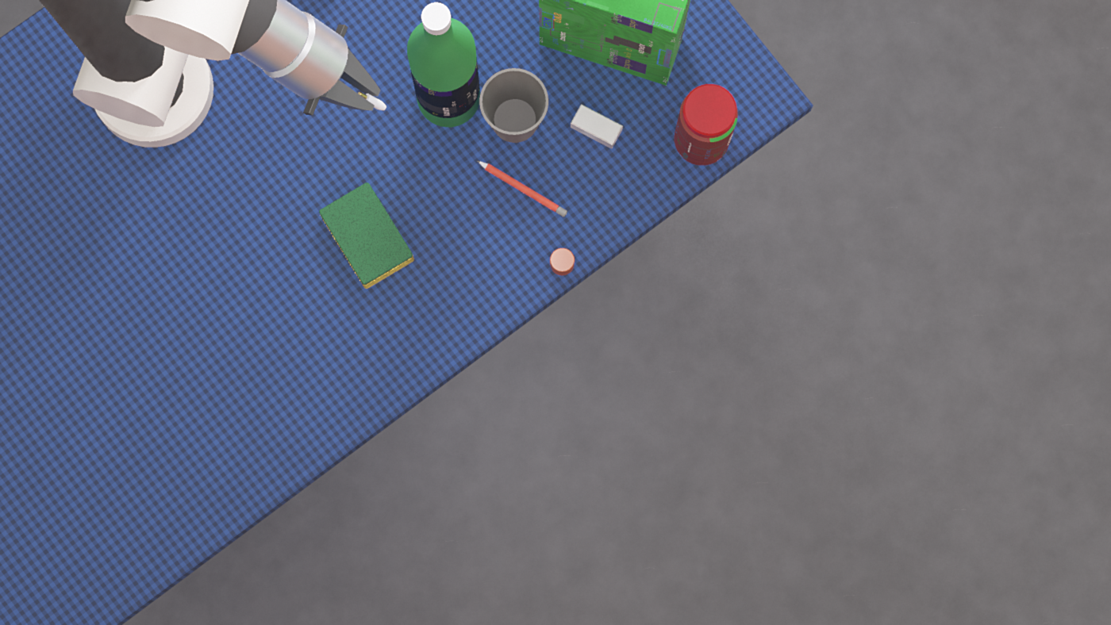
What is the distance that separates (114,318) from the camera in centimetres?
245.6

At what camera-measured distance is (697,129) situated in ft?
7.752

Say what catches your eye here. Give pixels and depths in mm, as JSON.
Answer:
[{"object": "pen", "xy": [524, 189], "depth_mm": 2478}, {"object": "jar", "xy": [705, 124], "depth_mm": 2364}]

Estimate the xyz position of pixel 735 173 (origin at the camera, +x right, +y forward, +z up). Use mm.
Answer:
(287, 3352, 222)

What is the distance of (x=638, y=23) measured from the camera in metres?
2.320

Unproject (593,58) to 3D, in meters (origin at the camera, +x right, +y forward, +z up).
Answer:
(0.045, 2.499, 0.302)

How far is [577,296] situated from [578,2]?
1.045 metres

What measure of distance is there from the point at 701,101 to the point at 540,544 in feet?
3.532

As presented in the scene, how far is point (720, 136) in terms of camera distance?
7.805 feet

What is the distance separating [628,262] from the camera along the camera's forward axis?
10.909 ft

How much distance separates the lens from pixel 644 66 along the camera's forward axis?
2.463m

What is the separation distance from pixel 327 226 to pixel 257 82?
7.99 inches

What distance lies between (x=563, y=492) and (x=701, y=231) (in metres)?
0.470

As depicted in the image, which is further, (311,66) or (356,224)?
(356,224)

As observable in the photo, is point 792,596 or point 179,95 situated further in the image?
point 792,596

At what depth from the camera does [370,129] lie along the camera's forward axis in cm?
249.8

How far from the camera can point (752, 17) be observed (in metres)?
3.399

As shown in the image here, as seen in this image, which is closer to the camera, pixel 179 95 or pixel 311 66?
pixel 311 66
